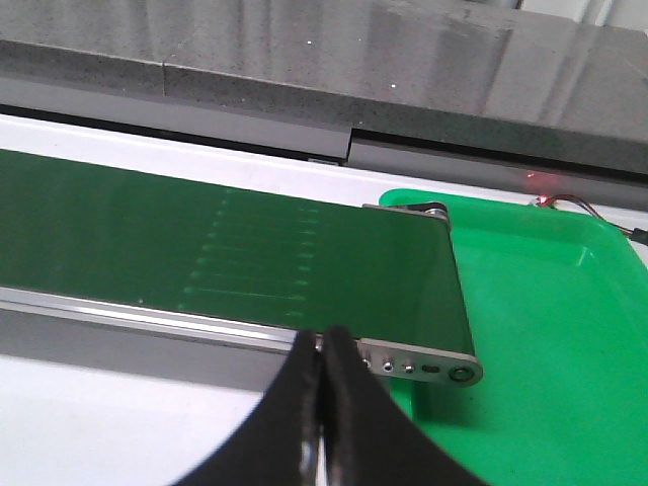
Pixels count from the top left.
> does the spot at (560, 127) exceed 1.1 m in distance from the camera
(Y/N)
N
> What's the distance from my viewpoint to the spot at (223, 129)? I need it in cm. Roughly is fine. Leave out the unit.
61
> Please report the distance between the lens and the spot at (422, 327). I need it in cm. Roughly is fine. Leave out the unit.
33
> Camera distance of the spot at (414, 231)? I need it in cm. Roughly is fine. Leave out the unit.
42
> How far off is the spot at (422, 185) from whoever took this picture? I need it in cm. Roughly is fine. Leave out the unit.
62
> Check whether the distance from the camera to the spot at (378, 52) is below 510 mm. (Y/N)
N
